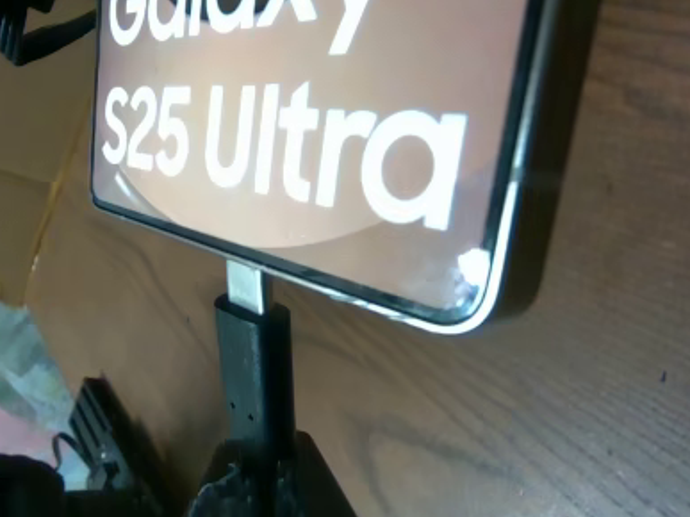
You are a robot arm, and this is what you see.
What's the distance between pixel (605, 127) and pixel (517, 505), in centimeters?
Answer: Around 18.6 cm, point to point.
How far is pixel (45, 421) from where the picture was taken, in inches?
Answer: 38.5 in or so.
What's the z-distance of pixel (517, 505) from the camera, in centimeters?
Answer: Looks like 28.9 cm.
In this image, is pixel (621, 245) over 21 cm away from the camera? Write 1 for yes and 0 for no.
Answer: 1
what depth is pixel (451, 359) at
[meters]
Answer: Its depth is about 0.330 m.
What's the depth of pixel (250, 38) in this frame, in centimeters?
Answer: Roughly 6.3 cm.
